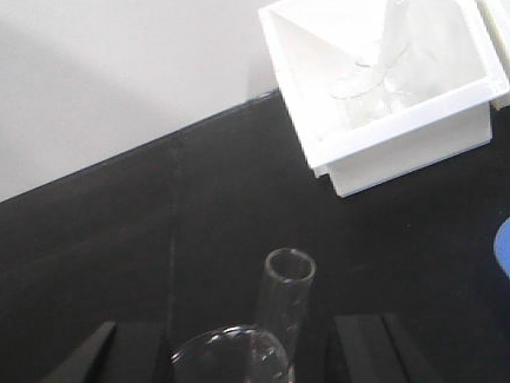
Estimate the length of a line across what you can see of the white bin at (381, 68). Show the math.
Real size ≈ 15.6 cm
Endpoints: (286, 105), (486, 28)
Size in the image = √((486 − 286)² + (105 − 28)²) = 214 px
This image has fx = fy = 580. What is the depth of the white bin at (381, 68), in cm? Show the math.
Distance from the camera = focal length × real size / size in the image = 580 × 15.6 / 214 = 42.3 cm
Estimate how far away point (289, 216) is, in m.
0.510
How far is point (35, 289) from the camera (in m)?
0.584
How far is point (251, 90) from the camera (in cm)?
71.6
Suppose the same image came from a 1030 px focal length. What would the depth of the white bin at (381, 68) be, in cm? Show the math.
Distance from the camera = focal length × real size / size in the image = 1030 × 15.6 / 214 = 75.1 cm
